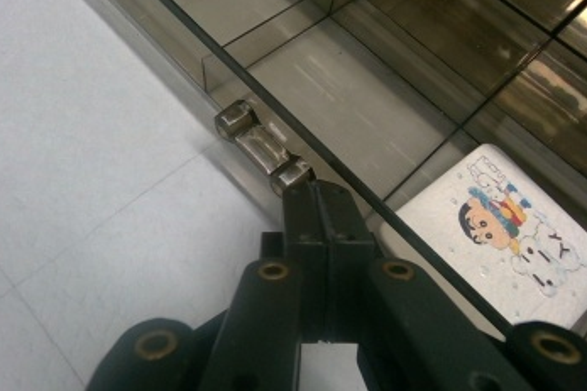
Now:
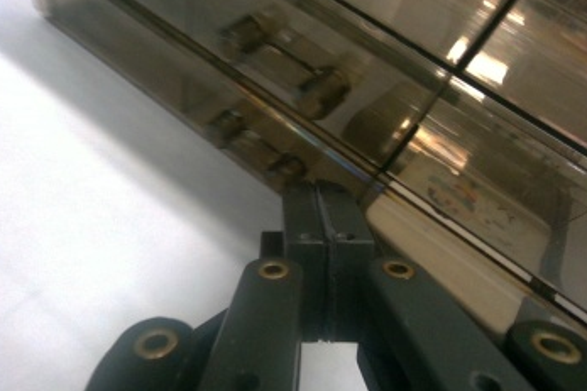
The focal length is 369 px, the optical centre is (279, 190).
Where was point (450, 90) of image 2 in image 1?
moved
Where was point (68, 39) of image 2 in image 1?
out of view
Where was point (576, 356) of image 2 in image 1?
on the gripper
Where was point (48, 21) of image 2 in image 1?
out of view
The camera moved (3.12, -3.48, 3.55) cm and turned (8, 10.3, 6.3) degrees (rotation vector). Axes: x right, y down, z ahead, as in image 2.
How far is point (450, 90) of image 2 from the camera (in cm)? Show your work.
In image 1: it moved, so can't triangulate
Depth by eye ≈ 7.6 cm
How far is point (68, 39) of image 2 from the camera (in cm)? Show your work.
In image 1: out of view, so can't triangulate
Depth by eye ≈ 15.1 cm
